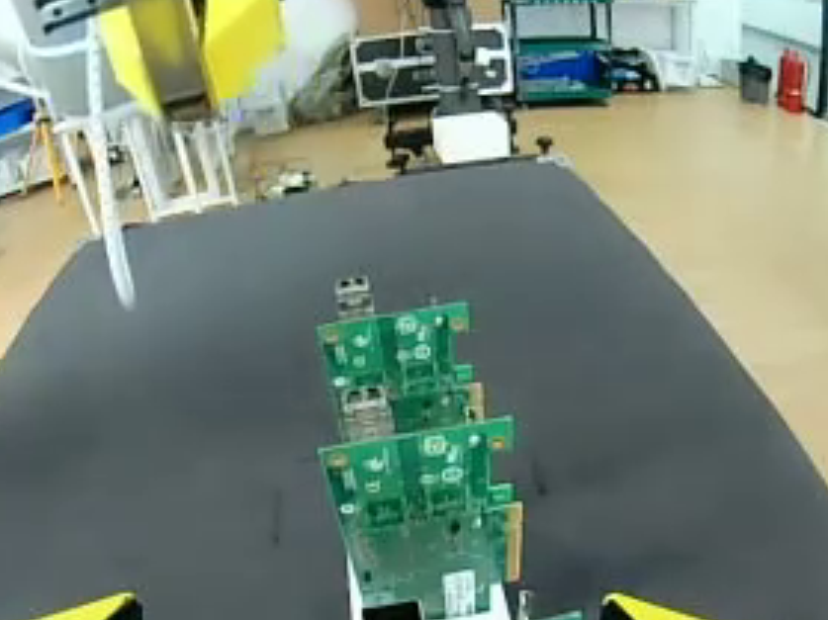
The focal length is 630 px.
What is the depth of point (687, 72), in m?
3.65
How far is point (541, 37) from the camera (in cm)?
360.7
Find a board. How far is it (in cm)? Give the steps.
Pixel: (396, 354)
Edge pixels: (331, 382), (460, 362)
Span in pixels = √((460 − 331)² + (382 − 362)²) = 131 px
Real span ≈ 5.8 cm
Depth = focal length × real span / span in pixels = 630 × 5.8 / 131 = 27.9 cm
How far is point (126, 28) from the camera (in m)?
0.14
